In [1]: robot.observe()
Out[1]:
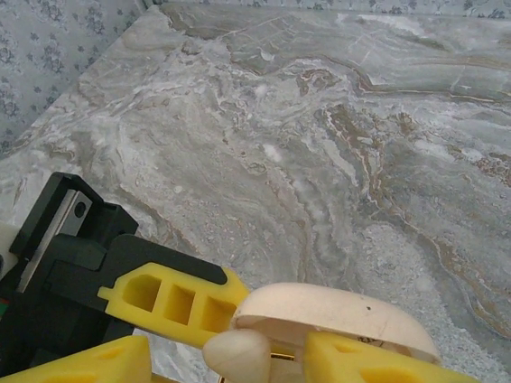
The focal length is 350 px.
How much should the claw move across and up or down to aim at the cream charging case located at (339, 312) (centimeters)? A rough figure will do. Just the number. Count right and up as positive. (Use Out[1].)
(+3, +1)
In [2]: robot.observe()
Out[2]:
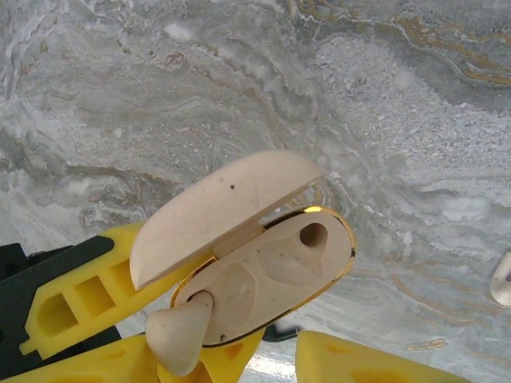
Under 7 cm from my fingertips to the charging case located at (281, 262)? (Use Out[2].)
Yes.
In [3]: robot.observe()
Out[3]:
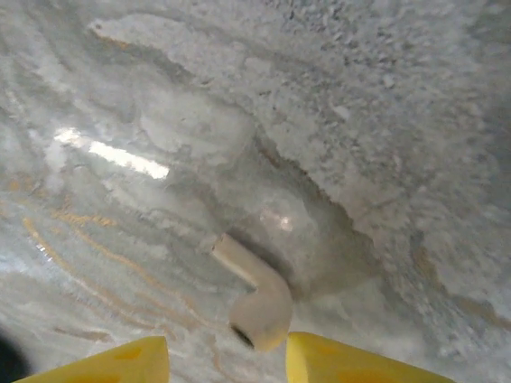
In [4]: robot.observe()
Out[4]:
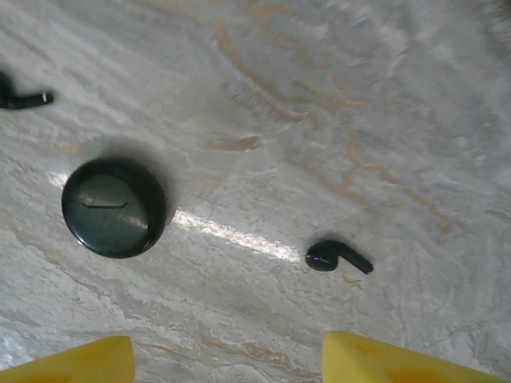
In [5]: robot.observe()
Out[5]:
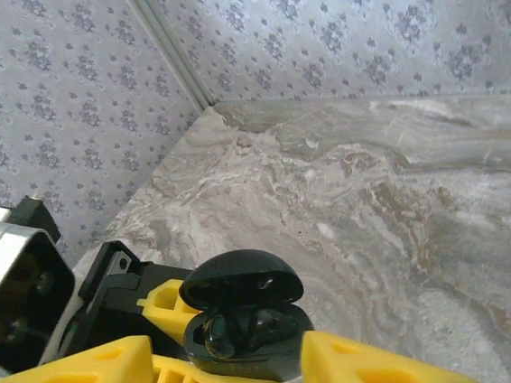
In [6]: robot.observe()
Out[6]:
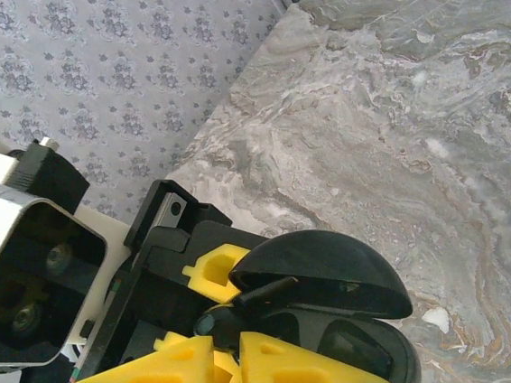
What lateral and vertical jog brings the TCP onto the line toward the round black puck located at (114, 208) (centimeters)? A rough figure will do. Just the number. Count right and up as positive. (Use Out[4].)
(-5, +1)
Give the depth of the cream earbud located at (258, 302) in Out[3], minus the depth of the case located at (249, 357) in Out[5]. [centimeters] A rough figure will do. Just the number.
-3
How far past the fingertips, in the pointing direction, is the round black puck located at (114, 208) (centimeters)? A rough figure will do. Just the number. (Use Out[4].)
7
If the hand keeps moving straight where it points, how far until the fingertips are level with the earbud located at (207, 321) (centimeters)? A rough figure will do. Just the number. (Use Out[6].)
1
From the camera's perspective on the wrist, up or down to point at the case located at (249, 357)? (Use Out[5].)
down
